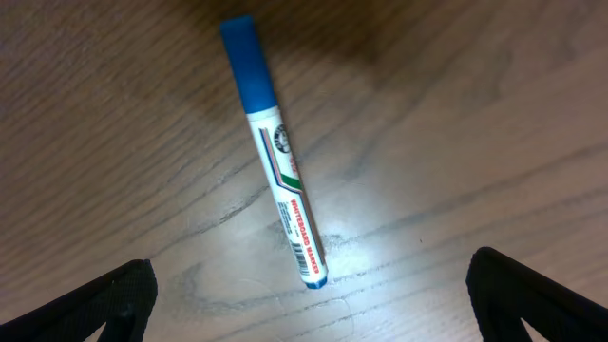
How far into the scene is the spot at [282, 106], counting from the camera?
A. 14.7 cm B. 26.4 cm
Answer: A.
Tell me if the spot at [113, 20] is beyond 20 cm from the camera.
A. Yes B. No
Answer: B.
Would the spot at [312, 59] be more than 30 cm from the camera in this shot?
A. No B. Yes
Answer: A.
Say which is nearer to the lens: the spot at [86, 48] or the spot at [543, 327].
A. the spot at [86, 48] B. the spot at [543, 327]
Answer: B.
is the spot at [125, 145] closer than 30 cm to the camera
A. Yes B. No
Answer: A.
